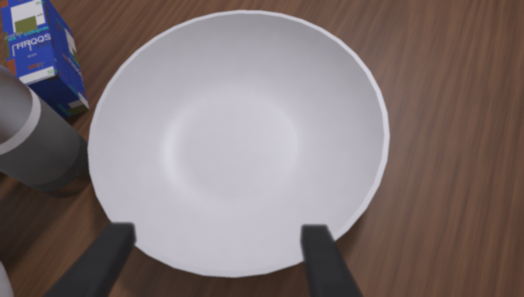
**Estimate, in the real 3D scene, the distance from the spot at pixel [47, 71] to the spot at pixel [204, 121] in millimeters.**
roughly 105mm

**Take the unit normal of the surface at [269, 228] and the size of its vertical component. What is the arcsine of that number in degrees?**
roughly 55°

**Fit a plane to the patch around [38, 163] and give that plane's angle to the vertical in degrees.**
roughly 0°

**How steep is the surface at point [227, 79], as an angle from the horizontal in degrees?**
roughly 28°

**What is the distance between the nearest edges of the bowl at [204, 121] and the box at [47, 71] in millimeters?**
roughly 33mm

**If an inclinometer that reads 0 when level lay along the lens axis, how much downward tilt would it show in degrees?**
roughly 64°

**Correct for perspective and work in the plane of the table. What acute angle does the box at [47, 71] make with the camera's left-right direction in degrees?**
roughly 68°

